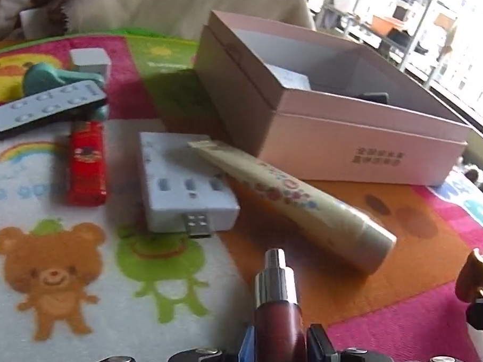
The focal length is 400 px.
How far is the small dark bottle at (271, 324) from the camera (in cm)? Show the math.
Real size ≈ 1.6 cm
Opposite edges: (254, 325), (302, 323)
Apparent size = √((302 − 254)² + (325 − 323)²) = 48 px
Distance = focal length × real size ÷ apparent size = 400 × 1.6 ÷ 48 = 13.3 cm
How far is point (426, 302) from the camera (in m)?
0.227
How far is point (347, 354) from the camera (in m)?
0.101
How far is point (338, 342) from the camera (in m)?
0.187
